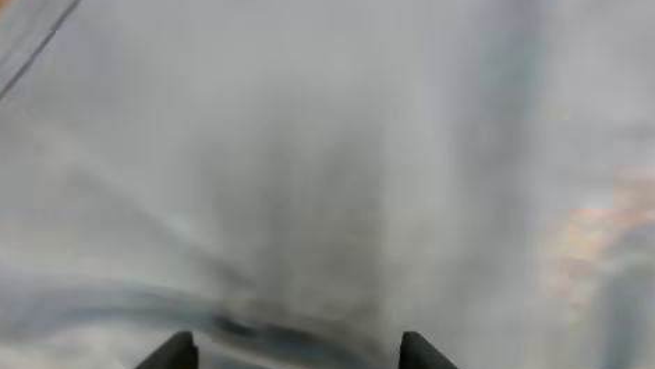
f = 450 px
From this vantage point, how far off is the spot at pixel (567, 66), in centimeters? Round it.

Around 19 cm.

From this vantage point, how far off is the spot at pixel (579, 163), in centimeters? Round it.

Around 20 cm.

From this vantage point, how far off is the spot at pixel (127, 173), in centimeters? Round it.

Around 14 cm.

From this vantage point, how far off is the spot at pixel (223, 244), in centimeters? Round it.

Around 16 cm.

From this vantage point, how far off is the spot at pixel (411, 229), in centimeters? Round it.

Around 18 cm.

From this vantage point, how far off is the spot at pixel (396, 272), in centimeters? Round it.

Around 19 cm.

